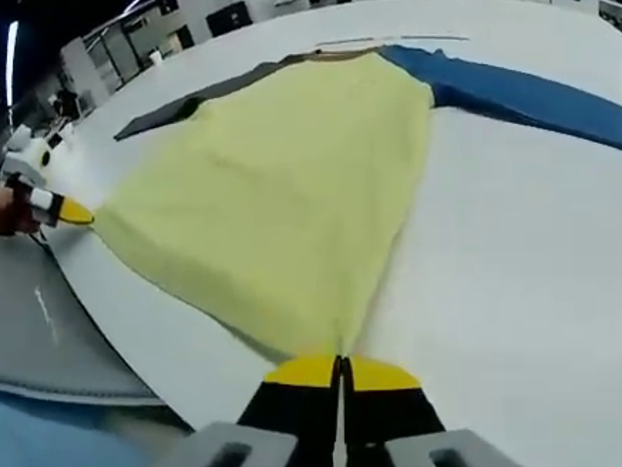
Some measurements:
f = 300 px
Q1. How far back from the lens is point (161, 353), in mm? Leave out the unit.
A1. 166

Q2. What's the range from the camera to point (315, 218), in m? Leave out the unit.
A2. 0.196

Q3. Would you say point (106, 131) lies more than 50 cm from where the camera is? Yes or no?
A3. yes

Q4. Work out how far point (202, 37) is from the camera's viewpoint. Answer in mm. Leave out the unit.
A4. 2511

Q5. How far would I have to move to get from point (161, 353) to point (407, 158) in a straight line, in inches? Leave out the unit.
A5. 8.6

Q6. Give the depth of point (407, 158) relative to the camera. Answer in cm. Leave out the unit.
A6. 20.7

